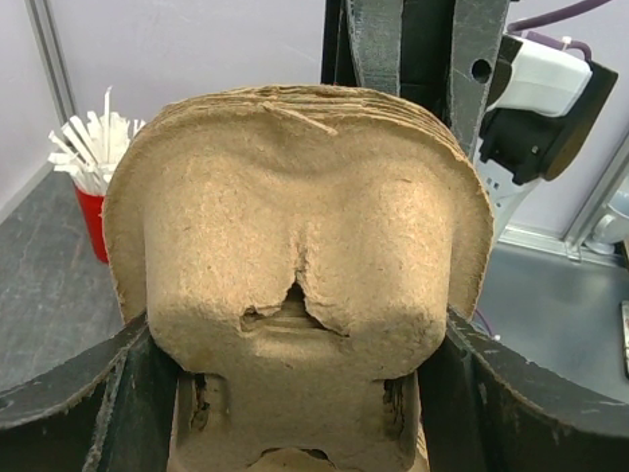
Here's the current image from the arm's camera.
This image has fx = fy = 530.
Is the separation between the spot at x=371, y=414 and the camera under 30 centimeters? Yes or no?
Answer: yes
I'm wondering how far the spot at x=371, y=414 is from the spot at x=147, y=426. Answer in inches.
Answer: 2.1 inches
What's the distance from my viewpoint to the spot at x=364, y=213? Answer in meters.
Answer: 0.120 meters
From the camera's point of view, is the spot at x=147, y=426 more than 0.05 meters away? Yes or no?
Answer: yes
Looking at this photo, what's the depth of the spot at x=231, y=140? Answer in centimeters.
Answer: 12.5 centimeters
